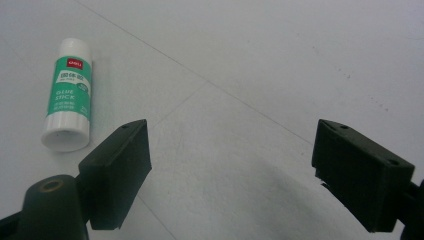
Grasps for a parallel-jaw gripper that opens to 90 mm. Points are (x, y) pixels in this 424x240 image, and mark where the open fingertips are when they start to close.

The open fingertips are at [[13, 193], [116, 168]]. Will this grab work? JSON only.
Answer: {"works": false, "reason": "misses"}

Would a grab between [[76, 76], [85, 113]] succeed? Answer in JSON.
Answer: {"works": false, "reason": "too_narrow"}

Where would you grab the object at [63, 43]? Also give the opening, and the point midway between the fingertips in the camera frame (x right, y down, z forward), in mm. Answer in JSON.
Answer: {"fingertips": [[41, 100], [119, 84]], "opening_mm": 61, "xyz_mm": [-102, -22, 170]}

